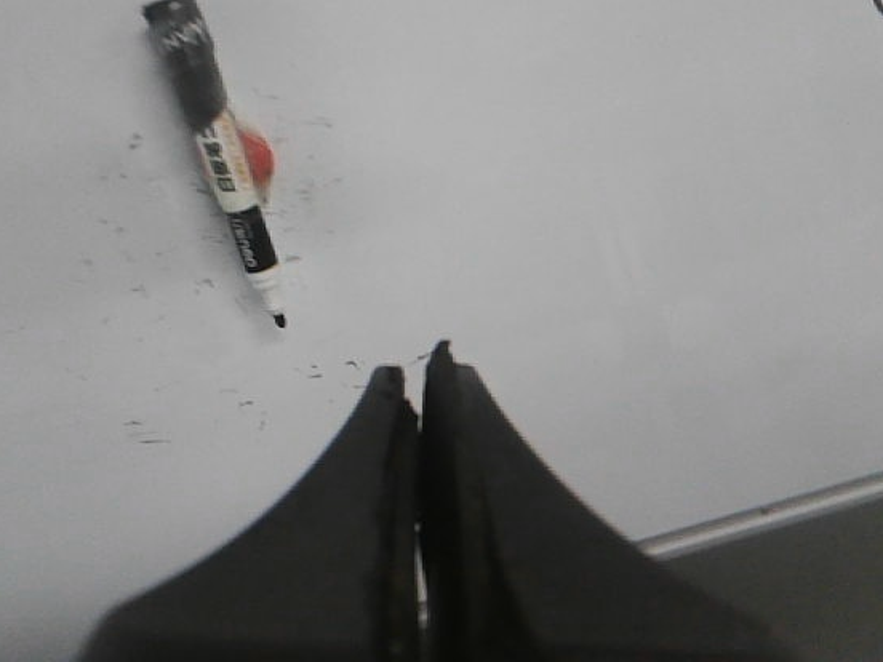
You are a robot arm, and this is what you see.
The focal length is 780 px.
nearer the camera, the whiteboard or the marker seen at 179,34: The marker
